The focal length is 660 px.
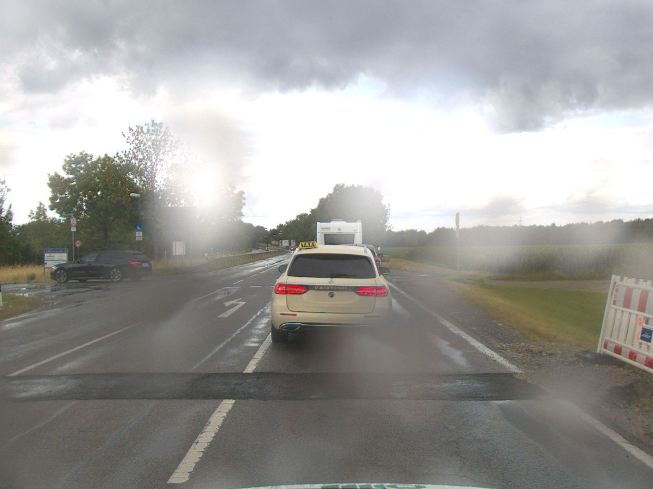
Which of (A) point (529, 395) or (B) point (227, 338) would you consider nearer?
(A) point (529, 395)

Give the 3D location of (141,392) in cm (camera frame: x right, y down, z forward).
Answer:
(-191, 145, 682)

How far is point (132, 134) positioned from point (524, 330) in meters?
50.2

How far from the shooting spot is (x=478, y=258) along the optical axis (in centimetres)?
4544

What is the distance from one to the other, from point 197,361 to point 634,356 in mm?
5451

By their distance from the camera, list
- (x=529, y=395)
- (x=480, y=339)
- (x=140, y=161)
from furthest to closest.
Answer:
(x=140, y=161) > (x=480, y=339) > (x=529, y=395)

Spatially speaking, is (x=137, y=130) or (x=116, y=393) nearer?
(x=116, y=393)

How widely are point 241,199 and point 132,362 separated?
216 ft

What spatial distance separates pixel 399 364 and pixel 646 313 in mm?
2998

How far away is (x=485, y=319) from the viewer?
1438 centimetres

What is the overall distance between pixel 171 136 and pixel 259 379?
5005 centimetres

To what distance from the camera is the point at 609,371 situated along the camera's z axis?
7766 millimetres

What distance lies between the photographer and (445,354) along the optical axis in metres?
9.13

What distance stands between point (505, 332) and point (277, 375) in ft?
18.7

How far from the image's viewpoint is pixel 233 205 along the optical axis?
251 ft

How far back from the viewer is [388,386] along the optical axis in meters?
9.01

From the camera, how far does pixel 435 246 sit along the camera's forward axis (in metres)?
74.8

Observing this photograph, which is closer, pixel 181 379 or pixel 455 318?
pixel 181 379

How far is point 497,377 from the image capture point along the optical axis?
7602mm

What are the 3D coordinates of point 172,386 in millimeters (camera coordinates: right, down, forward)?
(-1656, 1452, 7107)

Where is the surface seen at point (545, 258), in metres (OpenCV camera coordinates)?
(12.81, 0.81, 38.33)

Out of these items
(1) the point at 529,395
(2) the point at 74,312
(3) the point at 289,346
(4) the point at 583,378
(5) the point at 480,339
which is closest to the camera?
(1) the point at 529,395

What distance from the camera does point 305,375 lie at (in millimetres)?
8994
